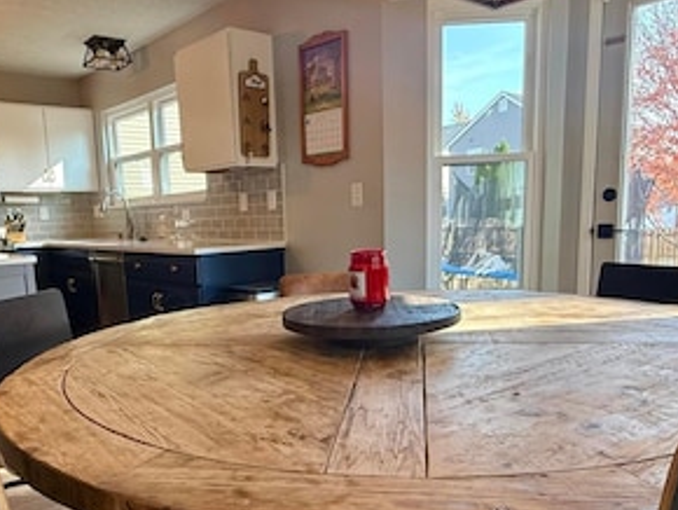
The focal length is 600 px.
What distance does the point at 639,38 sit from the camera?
9.02 ft

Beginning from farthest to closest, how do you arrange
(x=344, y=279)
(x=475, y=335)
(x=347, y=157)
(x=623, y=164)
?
(x=347, y=157), (x=623, y=164), (x=344, y=279), (x=475, y=335)

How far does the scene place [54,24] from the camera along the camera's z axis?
4.20m

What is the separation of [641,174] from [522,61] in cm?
76

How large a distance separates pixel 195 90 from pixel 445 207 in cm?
172

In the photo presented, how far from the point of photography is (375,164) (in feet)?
10.4

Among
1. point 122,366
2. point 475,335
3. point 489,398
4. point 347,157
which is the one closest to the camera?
point 489,398

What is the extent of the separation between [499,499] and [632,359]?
0.70 meters

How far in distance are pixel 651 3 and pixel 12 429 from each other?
9.44 ft

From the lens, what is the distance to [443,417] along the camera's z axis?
0.88m

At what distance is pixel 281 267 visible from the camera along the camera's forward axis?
3.74 m

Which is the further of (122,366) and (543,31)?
(543,31)

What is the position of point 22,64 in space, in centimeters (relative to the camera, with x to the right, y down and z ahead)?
(-272, -159, 518)

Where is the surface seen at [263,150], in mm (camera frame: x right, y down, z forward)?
(-467, -590, 3636)

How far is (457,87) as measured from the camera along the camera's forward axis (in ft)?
10.1

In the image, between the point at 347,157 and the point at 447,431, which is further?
the point at 347,157

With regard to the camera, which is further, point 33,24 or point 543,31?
point 33,24

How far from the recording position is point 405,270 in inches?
125

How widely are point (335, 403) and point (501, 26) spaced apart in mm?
2545

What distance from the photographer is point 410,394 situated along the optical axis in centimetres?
100

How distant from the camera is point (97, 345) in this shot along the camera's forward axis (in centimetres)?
140

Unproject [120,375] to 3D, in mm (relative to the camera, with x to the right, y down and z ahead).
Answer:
(-427, 239, 1127)

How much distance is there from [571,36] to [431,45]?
2.04 feet
